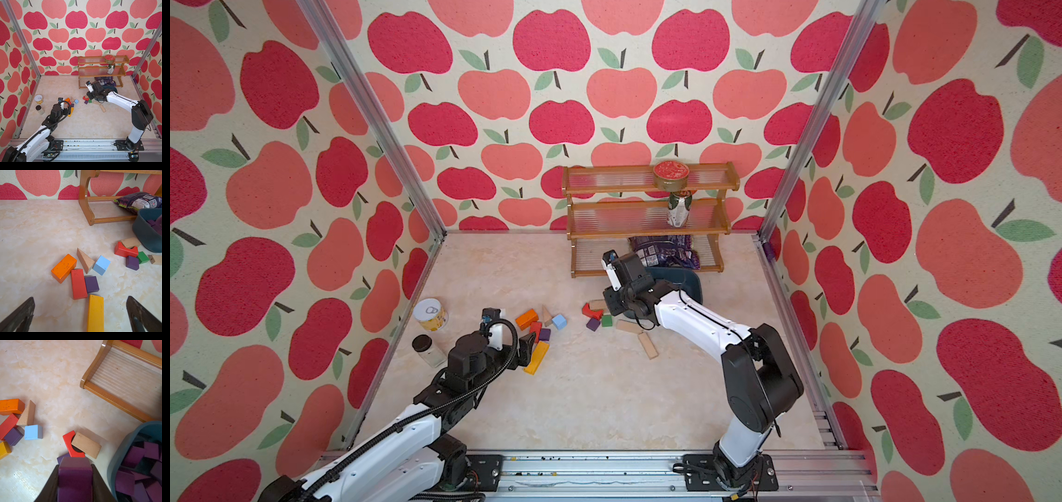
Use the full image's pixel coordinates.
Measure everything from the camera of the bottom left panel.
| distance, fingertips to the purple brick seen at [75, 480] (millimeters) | 21 |
